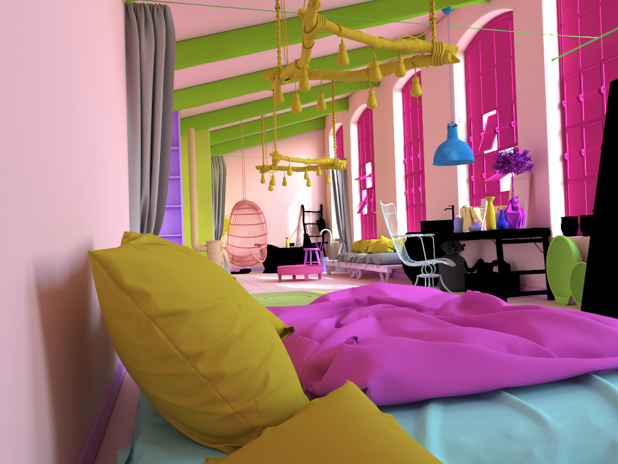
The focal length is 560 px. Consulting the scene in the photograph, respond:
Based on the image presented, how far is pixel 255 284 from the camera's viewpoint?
397 inches

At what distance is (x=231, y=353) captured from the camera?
1440mm

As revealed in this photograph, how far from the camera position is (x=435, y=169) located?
8.97 metres

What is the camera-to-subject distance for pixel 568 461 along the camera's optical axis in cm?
151

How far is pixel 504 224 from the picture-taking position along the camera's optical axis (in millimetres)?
6203

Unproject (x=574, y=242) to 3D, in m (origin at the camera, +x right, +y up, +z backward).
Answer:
(2.83, -0.11, -5.94)

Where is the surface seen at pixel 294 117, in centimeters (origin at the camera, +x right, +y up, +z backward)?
(-33, 264, -1282)

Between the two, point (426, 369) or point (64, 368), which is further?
point (426, 369)

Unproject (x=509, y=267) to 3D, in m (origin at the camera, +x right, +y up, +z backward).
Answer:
(2.45, -0.43, -6.79)

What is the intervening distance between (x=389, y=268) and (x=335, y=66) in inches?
131

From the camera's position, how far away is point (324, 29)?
4401 mm

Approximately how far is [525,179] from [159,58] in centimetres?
439

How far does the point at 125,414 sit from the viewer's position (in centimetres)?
253

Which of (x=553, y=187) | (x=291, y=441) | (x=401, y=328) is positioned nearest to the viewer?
(x=291, y=441)

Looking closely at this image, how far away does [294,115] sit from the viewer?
42.1ft

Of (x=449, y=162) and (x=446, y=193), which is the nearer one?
(x=449, y=162)

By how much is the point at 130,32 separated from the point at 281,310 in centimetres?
290

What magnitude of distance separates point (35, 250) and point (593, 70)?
614 cm

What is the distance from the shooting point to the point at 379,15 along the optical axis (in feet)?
22.5

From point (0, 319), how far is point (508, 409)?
1421 mm

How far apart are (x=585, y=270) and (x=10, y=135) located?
17.6 ft

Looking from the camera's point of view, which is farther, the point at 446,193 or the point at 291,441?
the point at 446,193

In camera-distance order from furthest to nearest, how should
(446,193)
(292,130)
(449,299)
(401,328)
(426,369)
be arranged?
(292,130) > (446,193) > (449,299) > (401,328) > (426,369)
